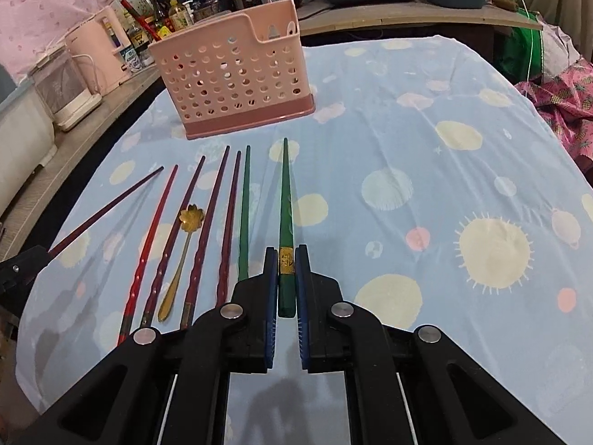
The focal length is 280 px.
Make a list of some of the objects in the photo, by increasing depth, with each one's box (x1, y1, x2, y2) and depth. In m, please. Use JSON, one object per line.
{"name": "red chopstick", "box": [117, 165, 178, 346], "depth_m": 0.200}
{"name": "red chopstick", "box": [141, 156, 206, 327], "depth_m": 0.204}
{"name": "red chopstick", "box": [216, 151, 241, 307], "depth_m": 0.204}
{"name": "red chopstick", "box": [180, 146, 230, 329], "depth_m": 0.205}
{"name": "gold spoon", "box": [158, 205, 204, 322], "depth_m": 0.259}
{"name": "pink plastic container", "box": [64, 6, 131, 96], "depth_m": 0.644}

